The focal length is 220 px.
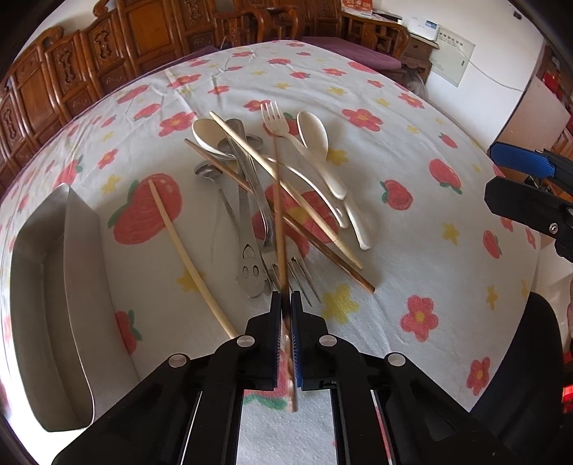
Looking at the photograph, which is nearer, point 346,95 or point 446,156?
point 446,156

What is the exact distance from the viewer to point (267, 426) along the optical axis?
104 millimetres

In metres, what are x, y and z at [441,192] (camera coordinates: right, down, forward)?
(0.167, -0.056, 0.191)

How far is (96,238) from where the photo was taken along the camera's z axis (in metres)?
0.149

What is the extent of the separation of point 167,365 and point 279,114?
0.253m

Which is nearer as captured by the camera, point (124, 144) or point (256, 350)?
point (256, 350)

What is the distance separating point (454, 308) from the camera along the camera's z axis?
0.451ft

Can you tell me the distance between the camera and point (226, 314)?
0.446 ft

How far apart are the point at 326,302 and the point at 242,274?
59 mm

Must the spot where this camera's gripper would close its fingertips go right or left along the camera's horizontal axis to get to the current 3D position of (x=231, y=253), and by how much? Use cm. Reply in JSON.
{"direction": "left", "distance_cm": 3.9}

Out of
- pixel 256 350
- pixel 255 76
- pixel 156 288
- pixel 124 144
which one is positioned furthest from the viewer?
pixel 255 76

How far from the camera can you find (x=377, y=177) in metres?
0.192

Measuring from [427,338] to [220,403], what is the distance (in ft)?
0.492

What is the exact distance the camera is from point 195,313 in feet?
0.443

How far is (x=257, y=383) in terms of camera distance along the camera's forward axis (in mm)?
64

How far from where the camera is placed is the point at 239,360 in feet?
0.224

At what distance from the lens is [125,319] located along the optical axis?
128mm

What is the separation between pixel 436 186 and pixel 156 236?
0.278 meters

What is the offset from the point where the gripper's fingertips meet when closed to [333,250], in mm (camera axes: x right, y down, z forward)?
(34, -29, 27)

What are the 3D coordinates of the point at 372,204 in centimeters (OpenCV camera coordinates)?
(7.4, -3.4, 17.8)

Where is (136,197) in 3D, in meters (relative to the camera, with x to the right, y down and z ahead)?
(-0.147, -0.046, 0.177)

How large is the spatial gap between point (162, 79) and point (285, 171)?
0.422 meters

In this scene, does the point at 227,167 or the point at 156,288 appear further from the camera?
the point at 227,167

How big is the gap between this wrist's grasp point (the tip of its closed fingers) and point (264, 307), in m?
0.018

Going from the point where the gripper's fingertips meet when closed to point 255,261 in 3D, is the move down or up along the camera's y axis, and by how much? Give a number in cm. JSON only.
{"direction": "up", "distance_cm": 2.3}

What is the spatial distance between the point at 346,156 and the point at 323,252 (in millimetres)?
111

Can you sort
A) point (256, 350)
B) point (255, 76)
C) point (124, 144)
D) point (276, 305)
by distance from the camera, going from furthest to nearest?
point (255, 76) → point (124, 144) → point (276, 305) → point (256, 350)
